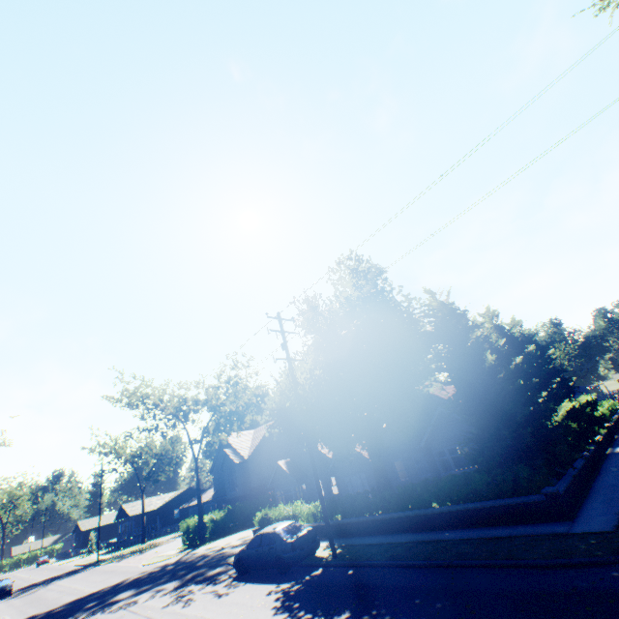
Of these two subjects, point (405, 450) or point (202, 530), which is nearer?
point (405, 450)

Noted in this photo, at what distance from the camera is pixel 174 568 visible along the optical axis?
2147cm

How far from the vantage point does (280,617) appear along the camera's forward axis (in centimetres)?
920

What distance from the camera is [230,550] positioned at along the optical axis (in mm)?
21797

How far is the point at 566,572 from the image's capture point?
7.33 metres

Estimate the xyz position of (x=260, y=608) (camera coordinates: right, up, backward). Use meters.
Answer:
(-1.62, -9.94, -10.28)

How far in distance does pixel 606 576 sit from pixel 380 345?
1020cm

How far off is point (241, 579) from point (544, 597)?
12.8 meters

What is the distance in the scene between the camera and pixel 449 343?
16438 mm

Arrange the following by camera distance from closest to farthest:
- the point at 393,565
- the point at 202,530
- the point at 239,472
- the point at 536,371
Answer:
1. the point at 393,565
2. the point at 536,371
3. the point at 202,530
4. the point at 239,472

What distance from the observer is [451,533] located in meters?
12.1

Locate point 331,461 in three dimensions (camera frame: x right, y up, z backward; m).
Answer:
(1.99, -13.95, -28.34)

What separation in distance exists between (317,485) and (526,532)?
26.1 ft

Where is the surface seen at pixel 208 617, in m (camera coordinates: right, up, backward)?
(-3.53, -10.76, -10.81)

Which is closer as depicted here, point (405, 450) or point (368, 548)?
point (368, 548)

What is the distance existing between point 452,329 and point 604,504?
8.27 m

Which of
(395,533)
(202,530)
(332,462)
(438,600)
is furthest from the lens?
(202,530)

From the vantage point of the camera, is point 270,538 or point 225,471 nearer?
point 270,538

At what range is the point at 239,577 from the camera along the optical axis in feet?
48.2

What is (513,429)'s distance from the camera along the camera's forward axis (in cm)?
1391

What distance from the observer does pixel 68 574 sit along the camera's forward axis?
36844 millimetres

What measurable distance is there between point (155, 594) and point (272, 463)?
90.5 ft

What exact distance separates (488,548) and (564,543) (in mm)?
2053
